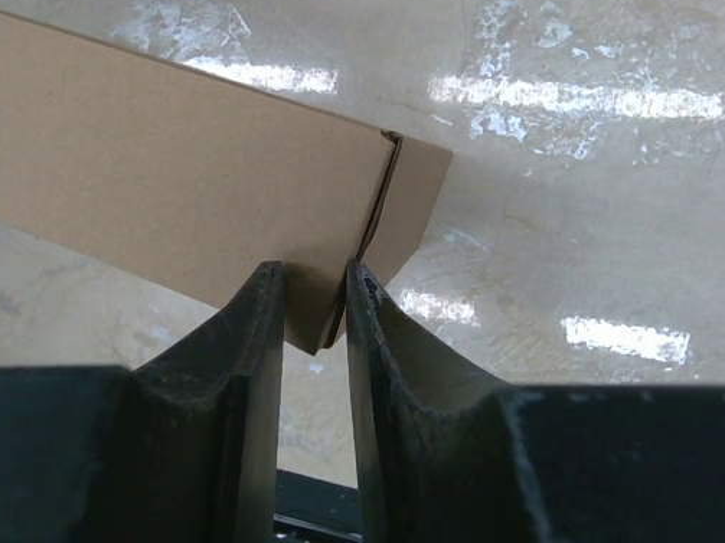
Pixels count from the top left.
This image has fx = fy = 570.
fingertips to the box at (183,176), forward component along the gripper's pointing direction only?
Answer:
~2.4 centimeters
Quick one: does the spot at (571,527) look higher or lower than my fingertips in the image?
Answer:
lower
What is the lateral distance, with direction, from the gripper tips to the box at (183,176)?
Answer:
left: 3.6 centimeters
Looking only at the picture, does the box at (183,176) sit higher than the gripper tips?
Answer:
yes
